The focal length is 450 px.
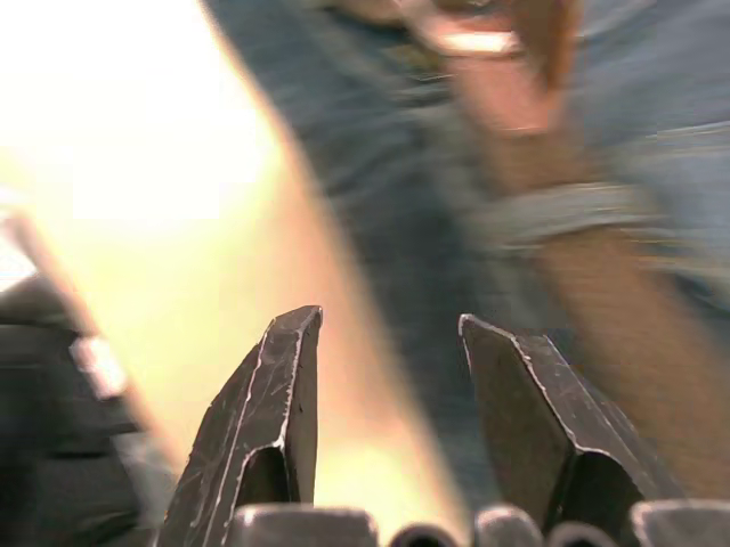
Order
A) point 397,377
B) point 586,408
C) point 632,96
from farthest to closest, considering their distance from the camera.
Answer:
point 632,96 → point 397,377 → point 586,408

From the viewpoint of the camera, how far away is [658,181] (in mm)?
151

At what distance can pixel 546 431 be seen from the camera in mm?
65

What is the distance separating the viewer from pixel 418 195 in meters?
0.152

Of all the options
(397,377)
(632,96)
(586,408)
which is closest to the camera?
(586,408)

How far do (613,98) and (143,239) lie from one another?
176 mm

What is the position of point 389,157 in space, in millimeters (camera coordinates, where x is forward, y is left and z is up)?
(158, -8, 39)

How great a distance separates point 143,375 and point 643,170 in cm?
17.6

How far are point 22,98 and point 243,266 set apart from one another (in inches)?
4.68

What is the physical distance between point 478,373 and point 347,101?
0.116 m

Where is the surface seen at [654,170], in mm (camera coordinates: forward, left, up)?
(153, -99, 34)

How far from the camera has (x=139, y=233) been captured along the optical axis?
0.151 m

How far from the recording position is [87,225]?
0.153 meters

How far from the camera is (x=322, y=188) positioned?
6.17 inches

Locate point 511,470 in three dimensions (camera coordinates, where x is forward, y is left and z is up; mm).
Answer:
(74, -24, -33)

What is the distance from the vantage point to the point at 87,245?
0.150m

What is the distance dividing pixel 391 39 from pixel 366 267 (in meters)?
0.091

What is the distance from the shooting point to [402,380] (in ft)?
0.437

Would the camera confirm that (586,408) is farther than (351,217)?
No

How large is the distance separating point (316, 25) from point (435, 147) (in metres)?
0.073

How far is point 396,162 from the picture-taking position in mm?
157

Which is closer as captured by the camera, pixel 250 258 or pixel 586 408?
pixel 586 408

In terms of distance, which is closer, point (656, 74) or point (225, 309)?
point (225, 309)
